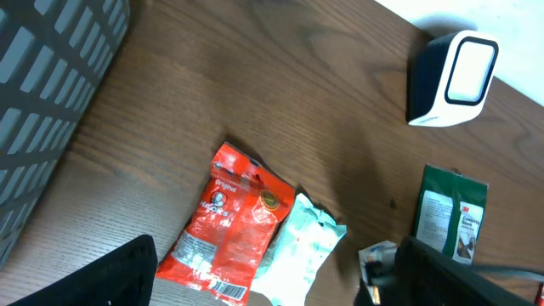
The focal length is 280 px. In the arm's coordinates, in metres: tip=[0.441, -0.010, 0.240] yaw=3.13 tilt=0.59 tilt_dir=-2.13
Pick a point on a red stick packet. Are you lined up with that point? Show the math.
Red stick packet: pixel (212, 262)
Where the gripper would land: (206, 191)
Gap right in the image ≈ 0.008 m
Gap up in the image ≈ -0.077 m
Image right, in the arm's axes = (cos(yaw), sin(yaw)) = (cos(3.13), sin(3.13)) = (-1.000, 0.012)
Image up, in the arm's axes = (-sin(yaw), cos(yaw)) = (-0.012, -1.000)
Move = gap right × image right + gap up × image up = 0.008 × (-1.000, 0.012) + (-0.077) × (-0.012, -1.000) = (-0.007, 0.077) m
New position = tip + move = (0.441, -0.010) + (-0.007, 0.077) = (0.434, 0.067) m
Length of the move = √((-0.007)² + 0.077²) = 0.077 m
Lined up (within 0.02 m)? 0.077 ≥ 0.02, so no
